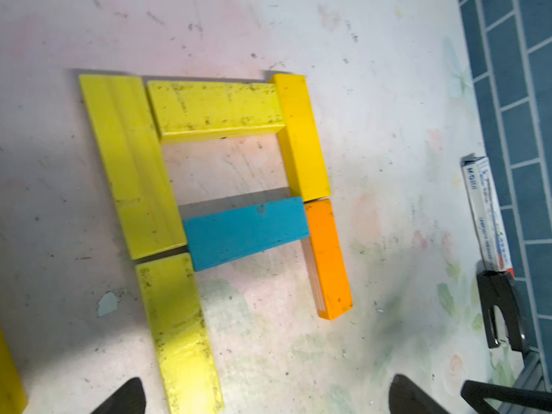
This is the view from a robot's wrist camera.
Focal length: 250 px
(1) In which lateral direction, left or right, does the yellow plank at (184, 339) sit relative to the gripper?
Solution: left
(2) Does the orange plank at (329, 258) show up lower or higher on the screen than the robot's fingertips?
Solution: higher
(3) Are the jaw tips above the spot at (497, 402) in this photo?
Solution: yes
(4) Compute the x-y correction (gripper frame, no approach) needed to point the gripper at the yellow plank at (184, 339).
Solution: left by 4.6cm; down by 2.2cm
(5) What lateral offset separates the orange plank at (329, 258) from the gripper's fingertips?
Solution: right by 5.0cm
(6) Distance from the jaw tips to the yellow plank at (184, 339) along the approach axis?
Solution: 3.8cm
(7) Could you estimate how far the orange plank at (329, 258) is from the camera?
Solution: 19.9cm
